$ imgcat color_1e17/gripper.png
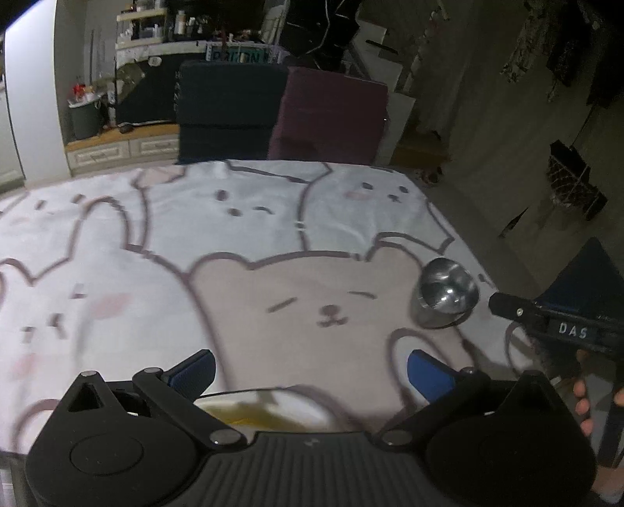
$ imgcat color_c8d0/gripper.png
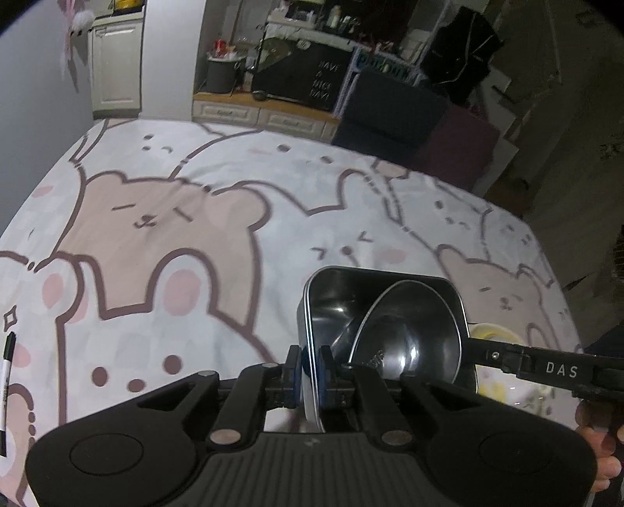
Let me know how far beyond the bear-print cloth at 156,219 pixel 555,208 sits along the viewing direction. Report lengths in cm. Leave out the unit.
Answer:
168.3
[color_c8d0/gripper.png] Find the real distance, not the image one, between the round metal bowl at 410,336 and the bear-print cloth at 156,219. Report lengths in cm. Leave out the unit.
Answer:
35.0
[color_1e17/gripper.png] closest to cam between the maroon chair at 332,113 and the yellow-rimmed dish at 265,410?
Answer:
yellow-rimmed dish
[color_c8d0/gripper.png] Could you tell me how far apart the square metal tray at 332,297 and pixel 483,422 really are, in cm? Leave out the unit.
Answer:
12.1
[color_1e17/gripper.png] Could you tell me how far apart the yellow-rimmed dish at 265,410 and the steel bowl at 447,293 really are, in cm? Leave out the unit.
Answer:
30.6
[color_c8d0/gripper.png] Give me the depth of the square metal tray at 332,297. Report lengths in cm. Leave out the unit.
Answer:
17.1
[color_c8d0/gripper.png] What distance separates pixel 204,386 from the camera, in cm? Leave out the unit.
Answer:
8.9
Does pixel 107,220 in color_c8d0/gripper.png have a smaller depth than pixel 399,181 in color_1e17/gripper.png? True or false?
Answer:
True
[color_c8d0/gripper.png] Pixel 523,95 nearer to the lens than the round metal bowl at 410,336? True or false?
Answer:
False
